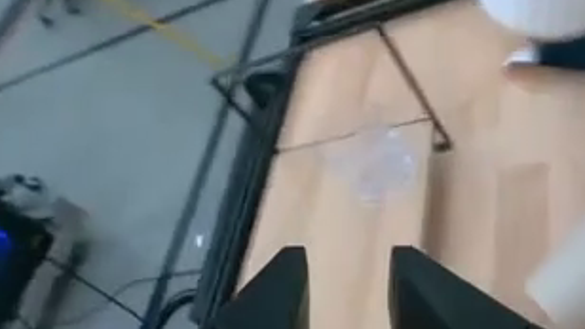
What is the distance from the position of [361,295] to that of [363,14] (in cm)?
47.2

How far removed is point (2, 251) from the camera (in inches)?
90.01

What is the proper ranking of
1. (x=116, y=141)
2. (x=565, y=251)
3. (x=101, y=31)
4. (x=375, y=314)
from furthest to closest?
(x=101, y=31) → (x=116, y=141) → (x=375, y=314) → (x=565, y=251)

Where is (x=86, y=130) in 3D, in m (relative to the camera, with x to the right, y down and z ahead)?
(-1.079, -0.179, 3.223)

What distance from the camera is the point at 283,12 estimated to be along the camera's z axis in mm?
2944

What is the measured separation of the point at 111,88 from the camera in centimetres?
339.9

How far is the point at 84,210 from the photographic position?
272.8 centimetres

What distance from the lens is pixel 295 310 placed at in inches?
3.11

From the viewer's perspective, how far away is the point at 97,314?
7.295 feet

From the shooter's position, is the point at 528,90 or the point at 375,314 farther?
the point at 528,90

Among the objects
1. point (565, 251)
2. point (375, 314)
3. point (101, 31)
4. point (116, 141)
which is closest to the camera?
point (565, 251)

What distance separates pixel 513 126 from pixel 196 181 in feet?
6.175

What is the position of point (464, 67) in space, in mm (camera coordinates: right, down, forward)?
(202, -114, 723)

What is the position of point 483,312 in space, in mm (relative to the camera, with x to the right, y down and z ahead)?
(24, 19, 78)

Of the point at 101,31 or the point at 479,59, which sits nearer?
the point at 479,59

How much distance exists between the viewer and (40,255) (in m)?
2.388

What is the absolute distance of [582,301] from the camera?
43.9 centimetres

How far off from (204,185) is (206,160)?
131 mm

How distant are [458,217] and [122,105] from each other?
2814 millimetres

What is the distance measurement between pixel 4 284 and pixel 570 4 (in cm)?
236.8

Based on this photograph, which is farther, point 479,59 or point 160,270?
point 160,270

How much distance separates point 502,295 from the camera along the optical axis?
0.528 meters

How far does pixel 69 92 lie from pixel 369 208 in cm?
338.6
